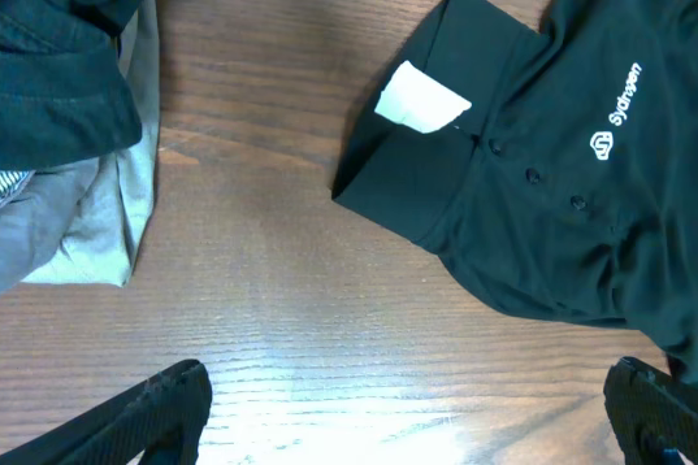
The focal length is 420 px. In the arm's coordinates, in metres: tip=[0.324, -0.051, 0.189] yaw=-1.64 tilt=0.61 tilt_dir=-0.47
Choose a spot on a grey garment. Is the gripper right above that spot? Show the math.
Grey garment: pixel (30, 224)
Spot straight below the gripper: (329, 309)
Gap right in the picture ≈ -0.148 m
Gap up in the picture ≈ 0.046 m
Picture right, in the arm's axes = (cos(yaw), sin(yaw)) = (cos(-1.64), sin(-1.64)) = (-0.069, -0.998)
Picture up, in the arm's axes = (-sin(yaw), cos(yaw)) = (0.998, -0.069)
Move = gap right × picture right + gap up × picture up = -0.148 × (-0.069, -0.998) + 0.046 × (0.998, -0.069) = (0.056, 0.145) m
New position = tip + move = (0.324, -0.051) + (0.056, 0.145) = (0.380, 0.094) m
Length of the move = √(0.056² + 0.145²) = 0.155 m
Lined up (within 0.02 m)? 0.155 ≥ 0.02, so no
